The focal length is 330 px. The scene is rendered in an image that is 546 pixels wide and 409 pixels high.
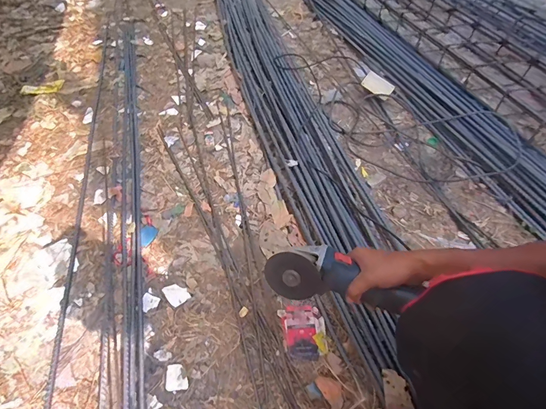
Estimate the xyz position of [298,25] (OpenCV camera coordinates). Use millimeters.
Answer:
(112, -788, 1464)

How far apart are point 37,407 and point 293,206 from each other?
0.673 metres

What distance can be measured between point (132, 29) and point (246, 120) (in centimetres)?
81.0

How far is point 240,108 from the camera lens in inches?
45.36

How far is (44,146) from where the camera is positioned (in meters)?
1.015

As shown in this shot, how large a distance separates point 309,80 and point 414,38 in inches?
19.19

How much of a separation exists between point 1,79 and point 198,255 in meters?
1.120

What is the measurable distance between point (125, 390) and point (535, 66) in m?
1.529

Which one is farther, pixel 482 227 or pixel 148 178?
pixel 148 178

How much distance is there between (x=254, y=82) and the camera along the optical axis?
3.917ft

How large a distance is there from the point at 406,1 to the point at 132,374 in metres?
1.697

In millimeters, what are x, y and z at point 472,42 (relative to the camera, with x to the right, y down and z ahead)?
(739, -602, 1273)

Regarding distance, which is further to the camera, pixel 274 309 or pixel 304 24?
pixel 304 24

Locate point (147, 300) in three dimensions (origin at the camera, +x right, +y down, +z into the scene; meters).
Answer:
(-0.279, 0.213, 0.723)

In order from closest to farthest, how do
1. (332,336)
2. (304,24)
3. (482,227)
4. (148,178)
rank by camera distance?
(332,336)
(482,227)
(148,178)
(304,24)

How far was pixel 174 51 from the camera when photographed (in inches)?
54.07

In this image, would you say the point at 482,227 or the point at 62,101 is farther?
the point at 62,101

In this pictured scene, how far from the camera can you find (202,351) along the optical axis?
663 millimetres

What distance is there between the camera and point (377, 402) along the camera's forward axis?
23.41 inches

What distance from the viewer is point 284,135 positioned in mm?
1029

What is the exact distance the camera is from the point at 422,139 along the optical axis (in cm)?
102.9

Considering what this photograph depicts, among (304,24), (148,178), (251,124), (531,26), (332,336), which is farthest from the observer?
(304,24)

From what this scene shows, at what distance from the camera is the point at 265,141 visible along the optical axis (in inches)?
40.53
